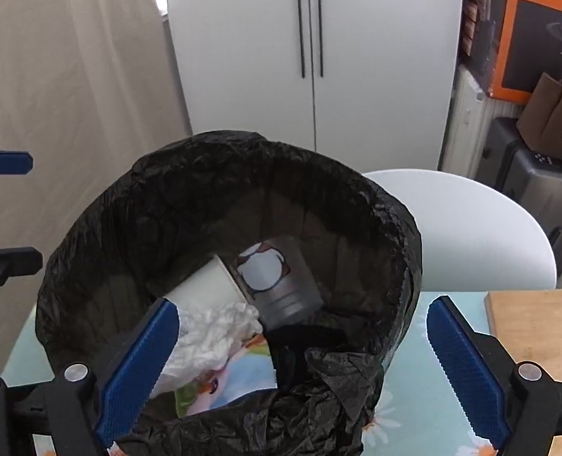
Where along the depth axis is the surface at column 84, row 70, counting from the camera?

67.8 centimeters

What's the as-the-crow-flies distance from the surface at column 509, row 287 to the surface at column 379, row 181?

22.5 centimeters

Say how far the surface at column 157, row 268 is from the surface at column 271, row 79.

98.8 centimeters

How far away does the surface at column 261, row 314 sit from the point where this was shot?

29.4 centimeters

